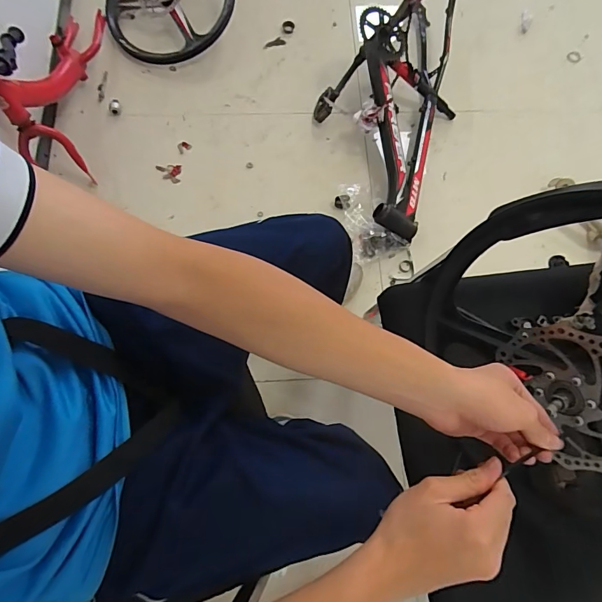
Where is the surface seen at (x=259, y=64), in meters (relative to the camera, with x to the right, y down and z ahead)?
(-0.139, -0.797, 1.329)

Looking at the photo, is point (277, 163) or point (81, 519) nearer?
point (81, 519)

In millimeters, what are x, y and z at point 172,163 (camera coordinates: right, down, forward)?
(-376, -404, 1181)

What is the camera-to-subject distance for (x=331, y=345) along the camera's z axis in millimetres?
339

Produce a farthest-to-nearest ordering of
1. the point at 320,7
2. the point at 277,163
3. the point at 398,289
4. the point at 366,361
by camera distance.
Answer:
the point at 320,7, the point at 277,163, the point at 398,289, the point at 366,361

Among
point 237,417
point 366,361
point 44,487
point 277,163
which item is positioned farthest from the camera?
point 277,163

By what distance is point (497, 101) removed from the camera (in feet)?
4.792

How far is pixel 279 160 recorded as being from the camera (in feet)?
3.971

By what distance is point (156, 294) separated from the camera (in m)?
0.307

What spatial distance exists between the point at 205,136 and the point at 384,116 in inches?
21.29

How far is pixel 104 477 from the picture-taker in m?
0.430

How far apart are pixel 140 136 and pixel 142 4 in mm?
447

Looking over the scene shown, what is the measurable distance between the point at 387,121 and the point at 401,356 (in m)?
0.969

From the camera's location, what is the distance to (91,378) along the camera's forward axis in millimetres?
445

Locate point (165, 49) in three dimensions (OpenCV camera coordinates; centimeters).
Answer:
(-43.6, -80.9, 127.6)

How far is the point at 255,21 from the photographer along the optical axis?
1359 mm

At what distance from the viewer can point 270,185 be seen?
1.184 metres

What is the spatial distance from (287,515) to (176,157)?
105.0cm

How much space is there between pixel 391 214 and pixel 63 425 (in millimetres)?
892

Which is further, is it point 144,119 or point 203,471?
point 144,119

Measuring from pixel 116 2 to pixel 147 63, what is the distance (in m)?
0.206

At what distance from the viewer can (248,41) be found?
133.8 cm
